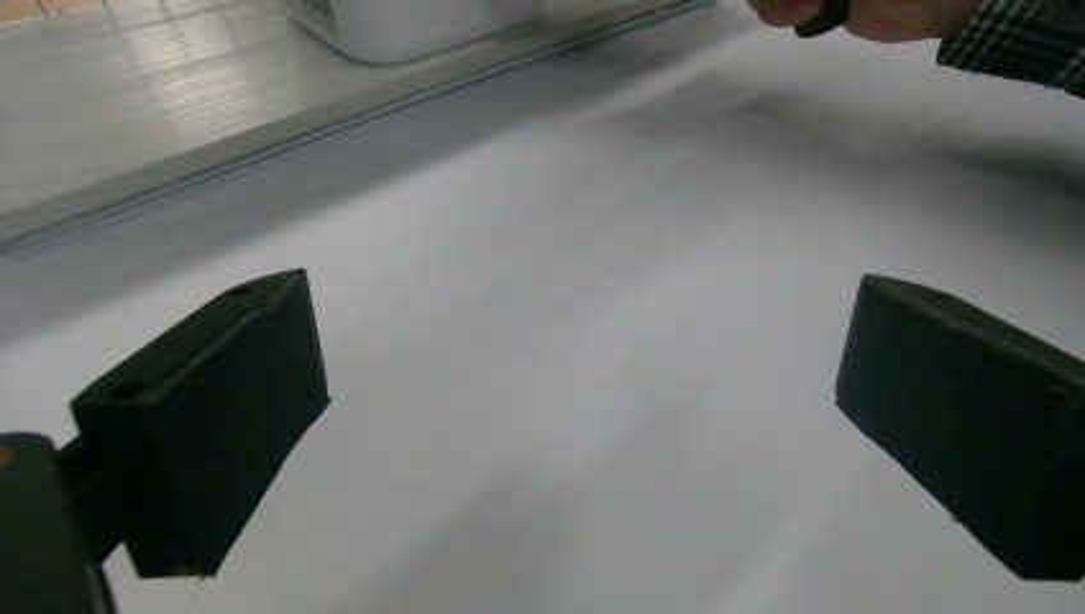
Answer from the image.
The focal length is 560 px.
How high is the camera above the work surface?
14.1 centimeters
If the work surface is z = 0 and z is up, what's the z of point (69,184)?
1.5 centimeters
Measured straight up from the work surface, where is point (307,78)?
1.6 centimeters
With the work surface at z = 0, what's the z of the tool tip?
5.5 centimeters
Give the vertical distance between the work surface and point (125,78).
1.5 centimeters
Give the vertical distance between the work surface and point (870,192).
0.0 centimeters
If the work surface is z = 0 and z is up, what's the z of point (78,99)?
1.5 centimeters
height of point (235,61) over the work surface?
1.6 centimeters
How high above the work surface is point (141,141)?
1.6 centimeters
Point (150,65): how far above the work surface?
1.5 centimeters
